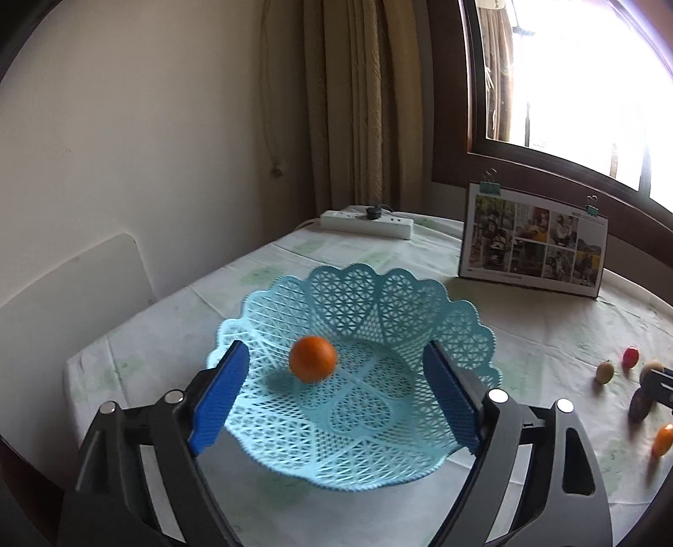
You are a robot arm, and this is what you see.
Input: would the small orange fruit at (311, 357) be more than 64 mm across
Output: No.
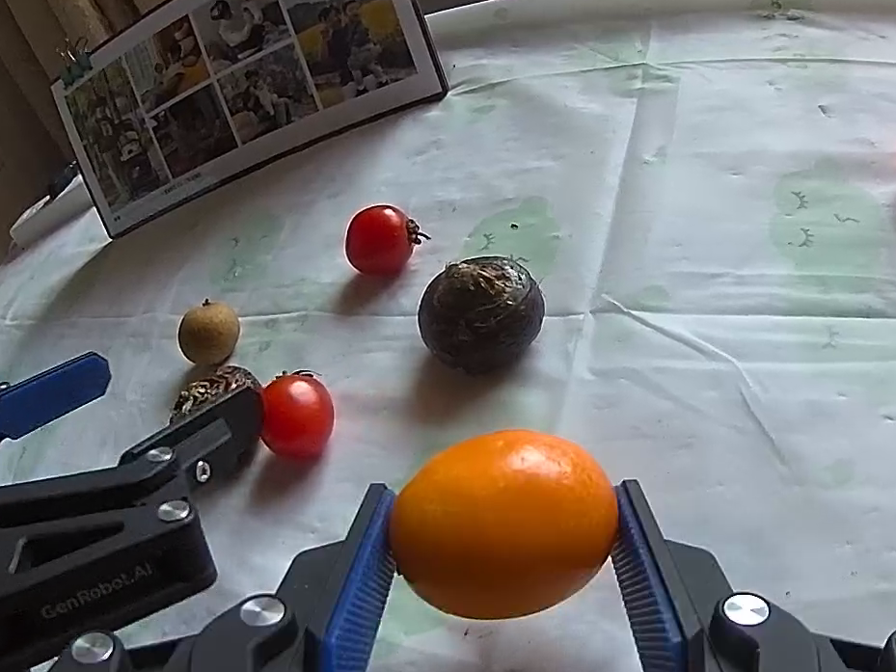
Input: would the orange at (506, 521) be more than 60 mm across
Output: No.
